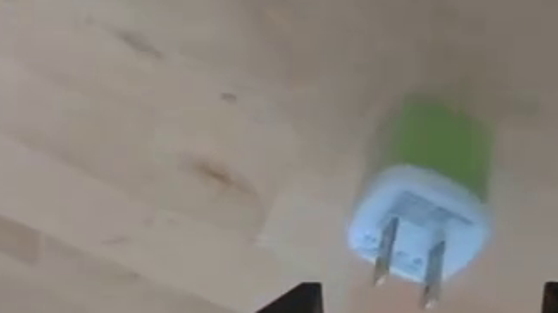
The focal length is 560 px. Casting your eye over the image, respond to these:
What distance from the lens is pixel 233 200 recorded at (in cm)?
19.2

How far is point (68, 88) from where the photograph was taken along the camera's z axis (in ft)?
0.595

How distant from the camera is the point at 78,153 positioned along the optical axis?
199 millimetres

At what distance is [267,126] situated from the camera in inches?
6.58

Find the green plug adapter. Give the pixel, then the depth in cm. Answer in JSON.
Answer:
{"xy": [424, 207], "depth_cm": 12.6}

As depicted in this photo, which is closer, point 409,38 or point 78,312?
point 409,38

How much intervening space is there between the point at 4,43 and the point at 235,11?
73mm

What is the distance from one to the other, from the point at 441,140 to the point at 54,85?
0.379 ft

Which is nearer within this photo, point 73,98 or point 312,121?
point 312,121

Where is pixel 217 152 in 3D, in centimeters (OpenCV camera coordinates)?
(-1.8, -0.1, 18.0)

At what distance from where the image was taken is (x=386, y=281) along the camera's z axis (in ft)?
0.647

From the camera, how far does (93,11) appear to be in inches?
6.29

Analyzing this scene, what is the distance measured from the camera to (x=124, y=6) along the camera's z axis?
0.156 meters

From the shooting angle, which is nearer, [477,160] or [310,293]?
[310,293]

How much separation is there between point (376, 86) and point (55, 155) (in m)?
0.115

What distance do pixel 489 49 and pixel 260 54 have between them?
0.059 m

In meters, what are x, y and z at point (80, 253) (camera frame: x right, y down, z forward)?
(-0.078, 0.040, 0.239)

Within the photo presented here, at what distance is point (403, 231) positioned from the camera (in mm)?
131
